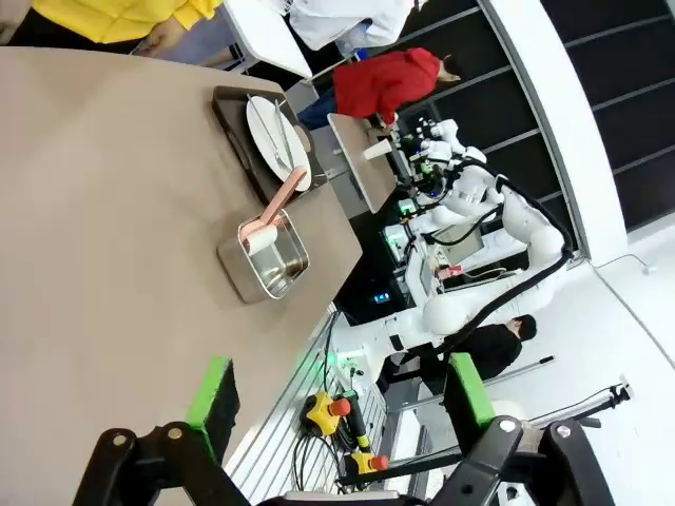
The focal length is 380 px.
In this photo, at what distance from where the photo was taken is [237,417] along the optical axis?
0.469m

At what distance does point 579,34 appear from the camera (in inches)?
129.63

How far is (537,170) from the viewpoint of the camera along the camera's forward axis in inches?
167.06

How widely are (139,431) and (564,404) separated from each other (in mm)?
3299

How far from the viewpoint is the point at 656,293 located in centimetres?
293.1

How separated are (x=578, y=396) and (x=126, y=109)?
3.450m

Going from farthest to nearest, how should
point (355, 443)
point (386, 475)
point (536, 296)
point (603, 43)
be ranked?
point (603, 43) → point (355, 443) → point (536, 296) → point (386, 475)

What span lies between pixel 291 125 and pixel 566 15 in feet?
14.284

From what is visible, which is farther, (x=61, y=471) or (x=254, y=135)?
(x=254, y=135)

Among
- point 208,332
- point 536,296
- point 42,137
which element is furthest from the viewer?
point 536,296

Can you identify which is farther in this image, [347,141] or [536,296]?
[347,141]

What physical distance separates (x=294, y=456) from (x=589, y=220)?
15.323 ft

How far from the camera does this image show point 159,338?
0.409m

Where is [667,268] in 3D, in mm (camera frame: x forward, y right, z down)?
(3103, 3652, 103)

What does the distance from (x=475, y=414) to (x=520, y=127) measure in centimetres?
483.4

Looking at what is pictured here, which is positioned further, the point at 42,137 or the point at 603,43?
the point at 603,43

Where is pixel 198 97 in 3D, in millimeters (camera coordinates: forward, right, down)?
(659, -264, -310)

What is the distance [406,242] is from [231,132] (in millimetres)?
1668

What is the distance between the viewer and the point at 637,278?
3339mm

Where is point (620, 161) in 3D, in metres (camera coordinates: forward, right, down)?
(3.733, 3.529, -1.209)

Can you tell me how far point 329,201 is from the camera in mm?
1094

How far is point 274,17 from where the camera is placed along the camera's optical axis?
137.3cm

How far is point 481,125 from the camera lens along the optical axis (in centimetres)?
423.7
